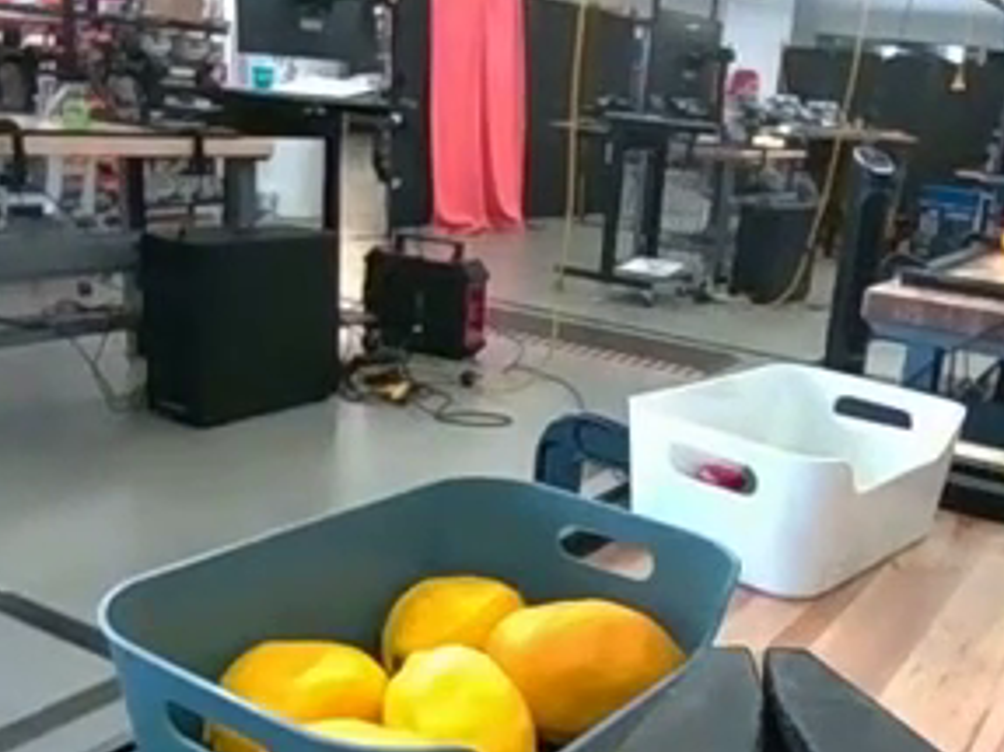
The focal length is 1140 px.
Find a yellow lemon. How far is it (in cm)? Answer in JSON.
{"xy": [453, 606], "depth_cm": 44.4}
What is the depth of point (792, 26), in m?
5.265
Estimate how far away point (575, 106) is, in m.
5.259
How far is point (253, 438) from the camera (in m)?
3.502
